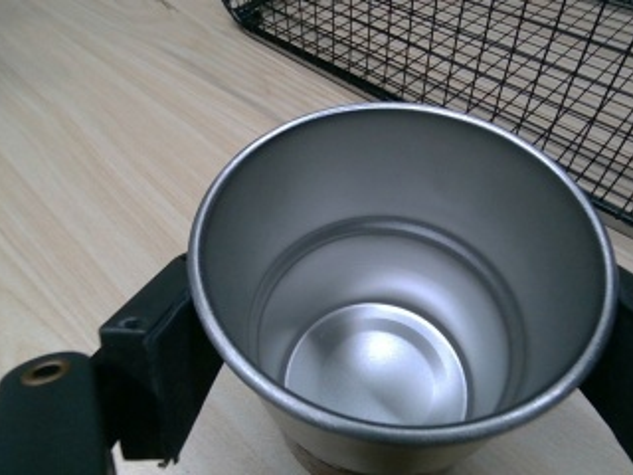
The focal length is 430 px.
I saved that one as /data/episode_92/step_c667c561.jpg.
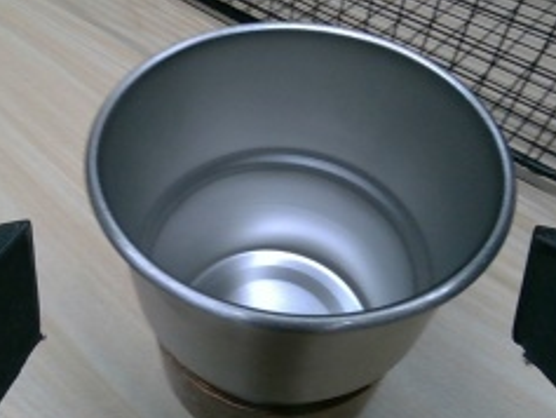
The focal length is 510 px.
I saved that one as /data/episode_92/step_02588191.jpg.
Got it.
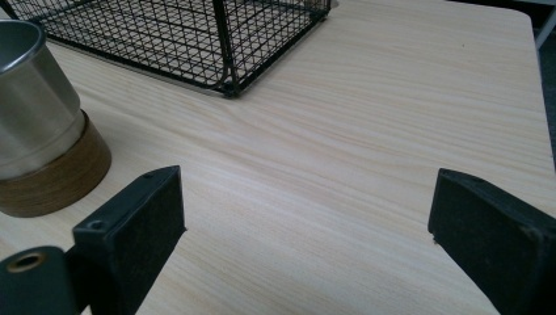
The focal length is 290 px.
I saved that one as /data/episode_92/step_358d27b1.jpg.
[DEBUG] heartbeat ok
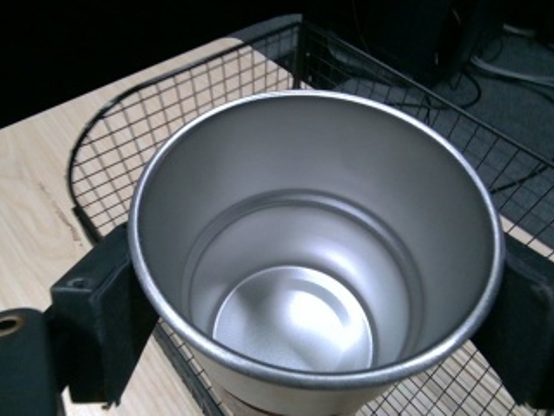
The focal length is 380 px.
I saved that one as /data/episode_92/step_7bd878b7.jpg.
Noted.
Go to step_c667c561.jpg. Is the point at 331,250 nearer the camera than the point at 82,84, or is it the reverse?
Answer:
the point at 331,250
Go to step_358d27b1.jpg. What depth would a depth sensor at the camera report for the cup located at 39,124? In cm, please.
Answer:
14.0 cm
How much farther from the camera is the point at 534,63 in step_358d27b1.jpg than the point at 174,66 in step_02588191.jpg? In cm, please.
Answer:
15.5 cm
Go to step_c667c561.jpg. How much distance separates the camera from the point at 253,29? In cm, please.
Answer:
29.8 cm
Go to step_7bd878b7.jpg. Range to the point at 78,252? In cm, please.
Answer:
34.0 cm
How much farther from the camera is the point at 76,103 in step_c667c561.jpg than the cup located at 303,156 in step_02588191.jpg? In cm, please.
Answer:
12.2 cm
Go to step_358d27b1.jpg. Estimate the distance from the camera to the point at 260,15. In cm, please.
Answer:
36.5 cm
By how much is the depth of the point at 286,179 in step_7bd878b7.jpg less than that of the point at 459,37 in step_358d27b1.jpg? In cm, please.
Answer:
20.6 cm
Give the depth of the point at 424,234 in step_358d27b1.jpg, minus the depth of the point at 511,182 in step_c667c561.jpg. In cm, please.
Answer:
7.0 cm
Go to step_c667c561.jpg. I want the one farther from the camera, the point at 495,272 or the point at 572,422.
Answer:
the point at 572,422
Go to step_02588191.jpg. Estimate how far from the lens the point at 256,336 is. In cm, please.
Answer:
8.0 cm
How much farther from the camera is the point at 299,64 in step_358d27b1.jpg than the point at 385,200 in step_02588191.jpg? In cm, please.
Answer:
14.1 cm
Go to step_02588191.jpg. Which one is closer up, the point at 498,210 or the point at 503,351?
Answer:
the point at 498,210
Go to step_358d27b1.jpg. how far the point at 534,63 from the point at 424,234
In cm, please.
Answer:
24.3 cm
